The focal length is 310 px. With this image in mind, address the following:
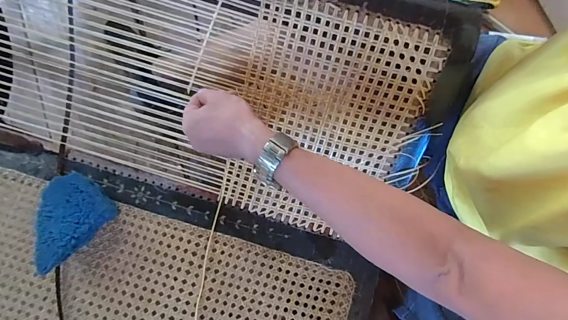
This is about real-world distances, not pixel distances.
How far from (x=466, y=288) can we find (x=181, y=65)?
0.41 metres

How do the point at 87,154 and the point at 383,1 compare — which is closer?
the point at 383,1

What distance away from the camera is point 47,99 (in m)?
0.46

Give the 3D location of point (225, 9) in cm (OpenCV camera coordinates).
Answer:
(-7.4, -19.0, 38.5)

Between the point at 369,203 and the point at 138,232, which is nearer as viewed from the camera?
the point at 369,203

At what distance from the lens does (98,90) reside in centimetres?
44.8

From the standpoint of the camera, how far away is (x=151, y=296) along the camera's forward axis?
1.419ft

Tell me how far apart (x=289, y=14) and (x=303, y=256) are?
1.097ft

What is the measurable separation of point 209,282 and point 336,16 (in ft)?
1.30

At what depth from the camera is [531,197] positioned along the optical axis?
0.28 m

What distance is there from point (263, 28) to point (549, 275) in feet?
1.22

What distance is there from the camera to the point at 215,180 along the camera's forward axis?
461 mm

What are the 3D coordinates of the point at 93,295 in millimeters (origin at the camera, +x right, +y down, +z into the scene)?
(-267, 191, 429)

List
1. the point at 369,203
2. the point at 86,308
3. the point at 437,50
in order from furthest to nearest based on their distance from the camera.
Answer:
the point at 86,308, the point at 437,50, the point at 369,203

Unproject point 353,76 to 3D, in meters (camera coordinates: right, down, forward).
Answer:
(0.090, -0.108, 0.395)

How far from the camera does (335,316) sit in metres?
0.44

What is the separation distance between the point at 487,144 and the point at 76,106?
54.8cm

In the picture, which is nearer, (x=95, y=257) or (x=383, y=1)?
(x=383, y=1)

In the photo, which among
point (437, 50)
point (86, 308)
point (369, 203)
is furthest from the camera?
point (86, 308)

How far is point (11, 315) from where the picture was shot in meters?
0.42

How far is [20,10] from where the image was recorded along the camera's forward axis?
0.42 meters

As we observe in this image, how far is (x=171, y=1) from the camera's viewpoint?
1.275 feet

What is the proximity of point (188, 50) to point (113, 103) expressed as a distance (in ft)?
0.47
